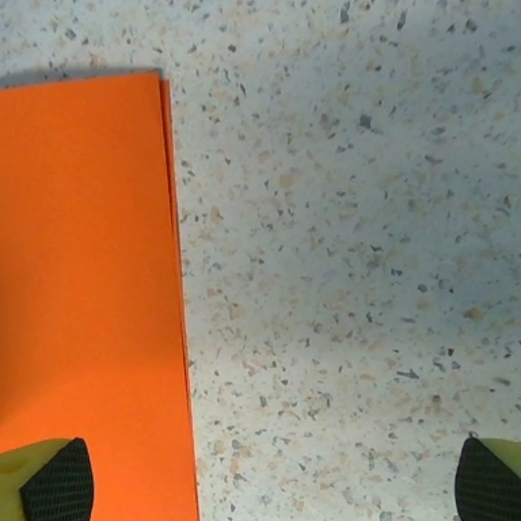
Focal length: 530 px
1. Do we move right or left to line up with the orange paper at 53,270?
left
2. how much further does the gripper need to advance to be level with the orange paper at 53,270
about 9 cm
